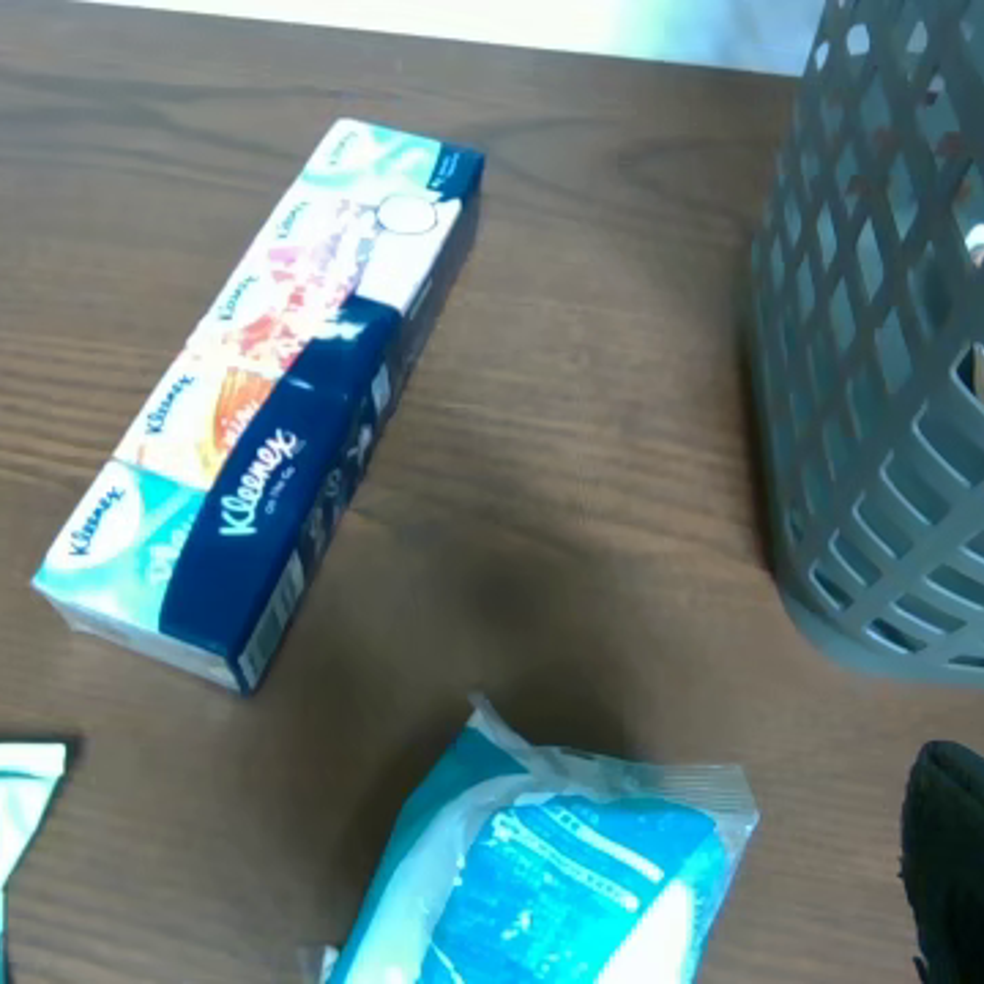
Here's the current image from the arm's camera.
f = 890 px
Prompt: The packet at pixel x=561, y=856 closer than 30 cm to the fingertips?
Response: Yes

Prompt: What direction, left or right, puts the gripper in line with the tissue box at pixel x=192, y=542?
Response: Left

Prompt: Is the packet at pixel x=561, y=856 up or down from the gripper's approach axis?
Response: Down

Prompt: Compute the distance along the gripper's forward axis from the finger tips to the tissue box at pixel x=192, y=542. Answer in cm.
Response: ~19.0 cm

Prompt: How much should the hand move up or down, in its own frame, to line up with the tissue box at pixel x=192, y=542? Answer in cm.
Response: 7.4 cm down

